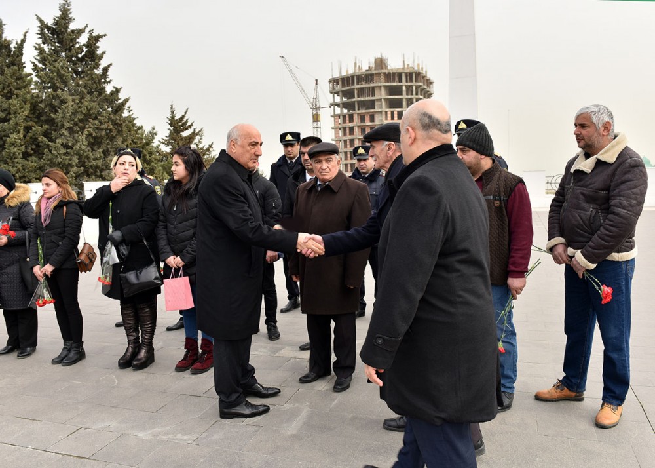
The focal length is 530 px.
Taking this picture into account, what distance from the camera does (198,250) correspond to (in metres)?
3.67

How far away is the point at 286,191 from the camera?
5.91 m

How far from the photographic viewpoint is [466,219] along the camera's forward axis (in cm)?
210

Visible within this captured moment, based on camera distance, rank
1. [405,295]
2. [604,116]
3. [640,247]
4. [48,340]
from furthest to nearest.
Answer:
[640,247], [48,340], [604,116], [405,295]

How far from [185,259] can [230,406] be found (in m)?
1.54

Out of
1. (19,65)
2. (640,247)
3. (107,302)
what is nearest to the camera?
(107,302)

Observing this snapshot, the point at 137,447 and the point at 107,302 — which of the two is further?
the point at 107,302

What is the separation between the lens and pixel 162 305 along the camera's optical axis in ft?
24.8

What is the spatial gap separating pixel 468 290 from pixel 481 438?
1.41 meters

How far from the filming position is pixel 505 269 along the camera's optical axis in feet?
11.7

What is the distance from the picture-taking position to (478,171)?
11.6ft

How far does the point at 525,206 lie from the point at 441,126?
4.93ft

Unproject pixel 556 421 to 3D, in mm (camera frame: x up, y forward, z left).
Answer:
(-1236, 3475, -1513)

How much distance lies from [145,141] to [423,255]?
134ft

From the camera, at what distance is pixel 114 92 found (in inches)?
1407

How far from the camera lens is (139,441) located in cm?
343

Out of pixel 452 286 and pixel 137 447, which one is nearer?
pixel 452 286

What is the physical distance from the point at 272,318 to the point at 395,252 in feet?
12.9

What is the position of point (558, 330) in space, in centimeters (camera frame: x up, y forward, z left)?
(-101, 554, -243)

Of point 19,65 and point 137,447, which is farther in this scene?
point 19,65

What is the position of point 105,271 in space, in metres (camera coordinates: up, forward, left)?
(-0.34, 4.72, 2.00)

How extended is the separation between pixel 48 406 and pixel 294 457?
218 centimetres

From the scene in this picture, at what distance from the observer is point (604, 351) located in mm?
3477
